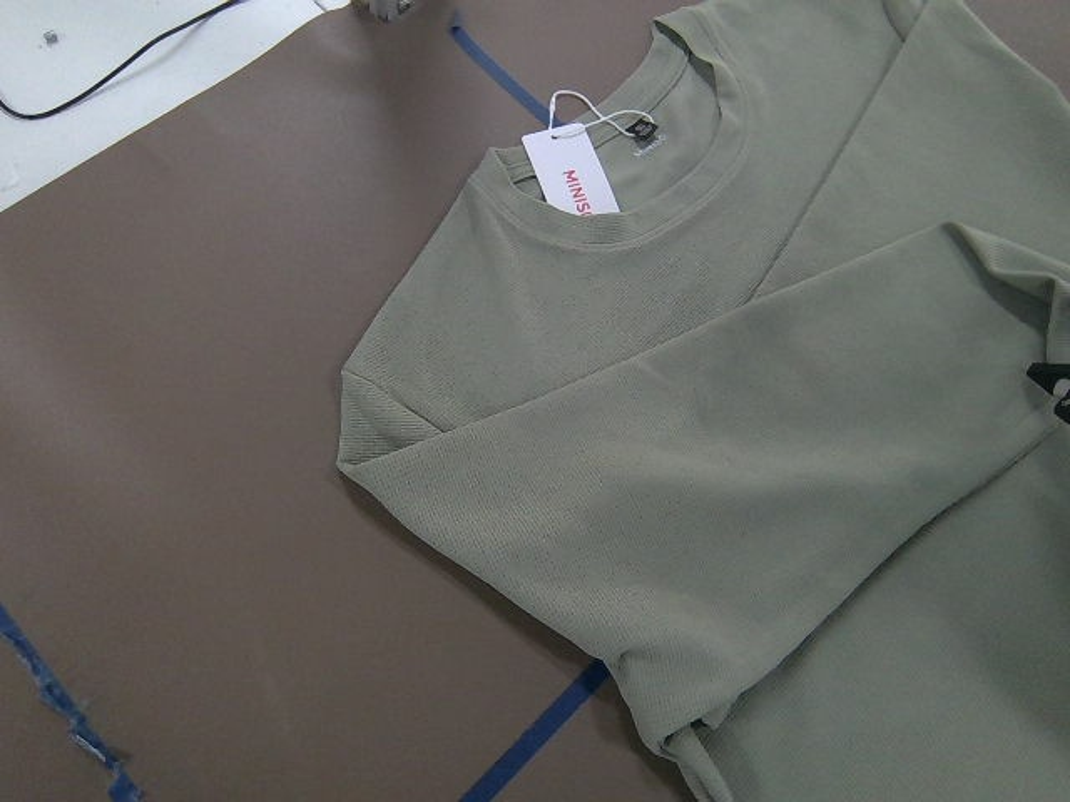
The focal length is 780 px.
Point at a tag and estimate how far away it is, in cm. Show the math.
Pixel: (570, 174)
Endpoints: (540, 186), (599, 162)
Size in the image = √((599 - 540)² + (186 - 162)²) = 64 px
Physical size ≈ 4.1 cm
Distance = focal length × physical size / size in the image = 780 × 4.1 / 64 = 50.0 cm
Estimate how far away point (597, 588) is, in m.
0.375
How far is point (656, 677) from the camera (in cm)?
35.3
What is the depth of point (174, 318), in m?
0.416
